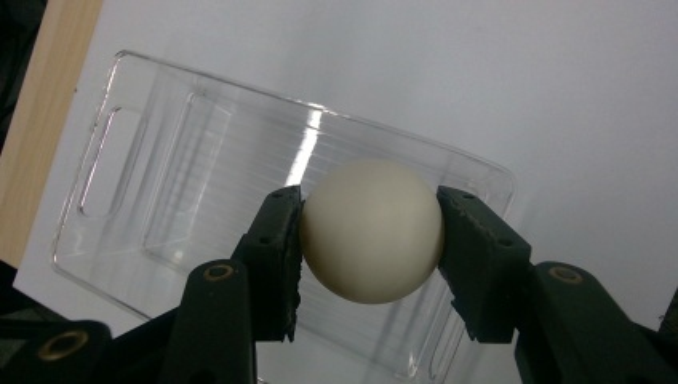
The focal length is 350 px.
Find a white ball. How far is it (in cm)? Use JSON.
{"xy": [370, 229], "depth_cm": 7.7}
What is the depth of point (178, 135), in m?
0.307
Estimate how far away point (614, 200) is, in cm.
23.1
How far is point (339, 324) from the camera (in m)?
0.270
